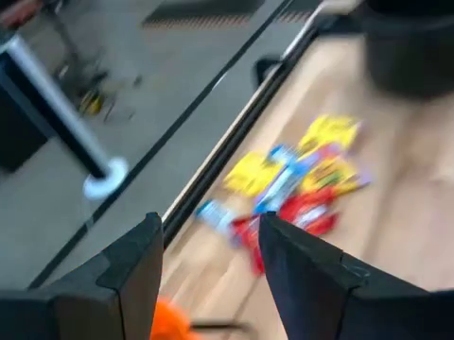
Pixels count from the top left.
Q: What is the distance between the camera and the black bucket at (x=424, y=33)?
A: About 373 mm.
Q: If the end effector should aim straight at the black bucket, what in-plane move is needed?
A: Right 284 mm, then up 90 mm.
